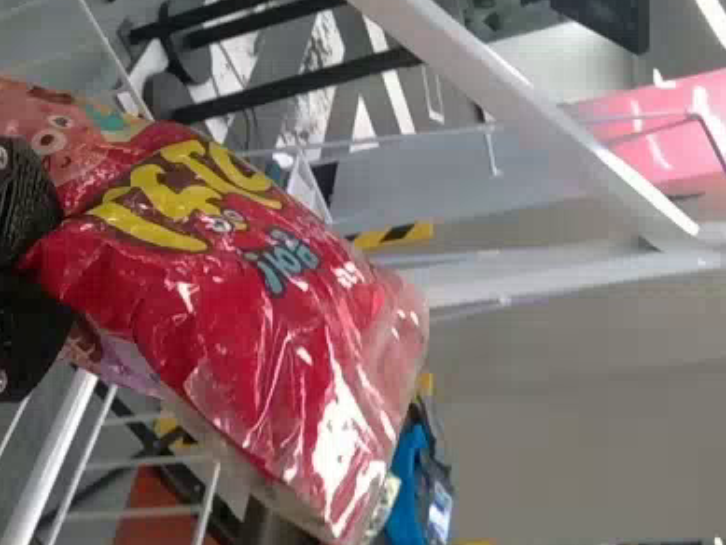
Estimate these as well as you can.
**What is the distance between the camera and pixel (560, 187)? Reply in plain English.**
In camera coordinates, pixel (560, 187) has a depth of 2.12 metres.

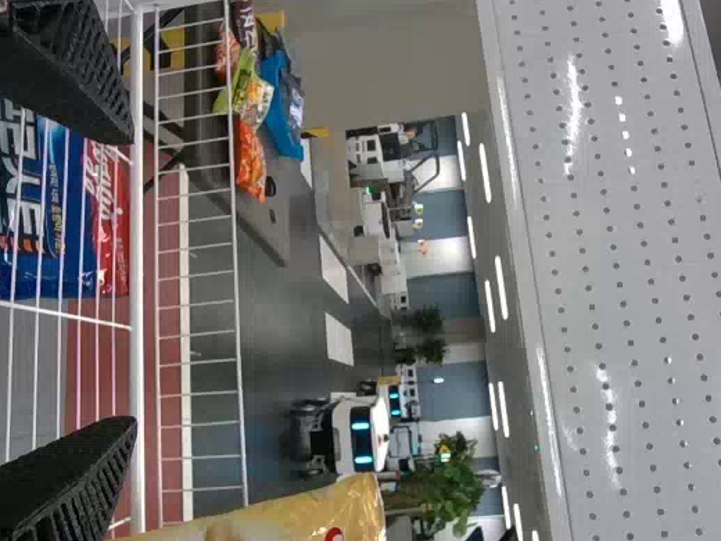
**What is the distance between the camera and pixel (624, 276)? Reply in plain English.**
In camera coordinates, pixel (624, 276) has a depth of 0.45 metres.

